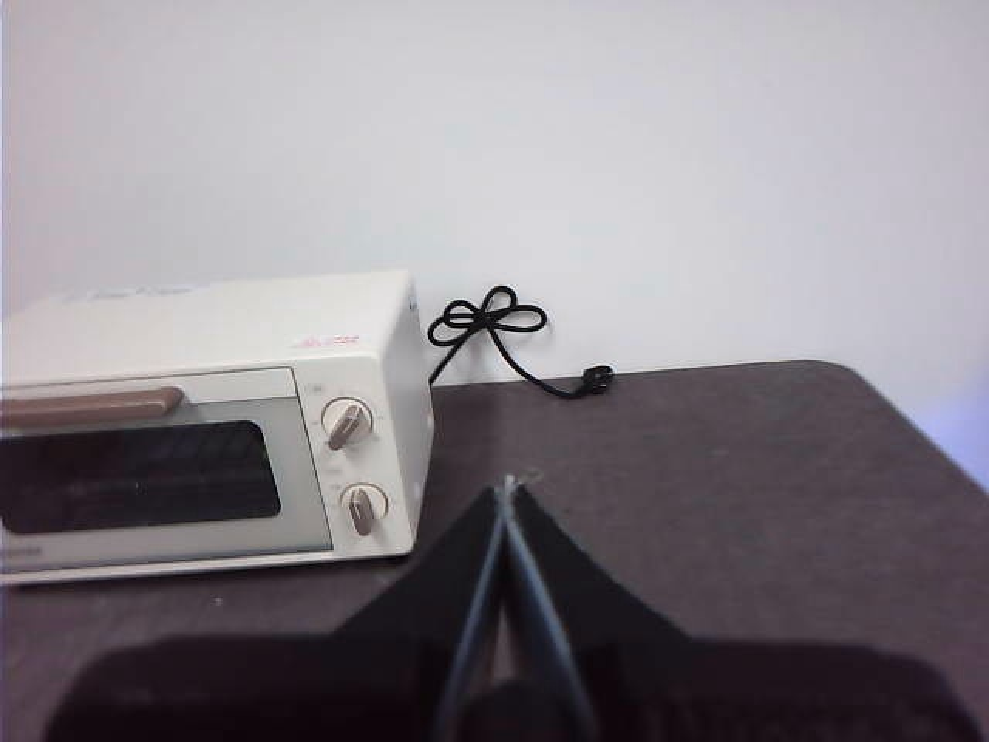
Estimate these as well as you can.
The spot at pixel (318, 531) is five centimetres above the table.
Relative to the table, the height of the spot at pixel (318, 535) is five centimetres.
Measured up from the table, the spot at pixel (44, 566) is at four centimetres.
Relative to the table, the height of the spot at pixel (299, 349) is twenty centimetres.
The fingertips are thirty-one centimetres off the table.
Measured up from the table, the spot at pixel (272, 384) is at eighteen centimetres.
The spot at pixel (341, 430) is fifteen centimetres above the table.
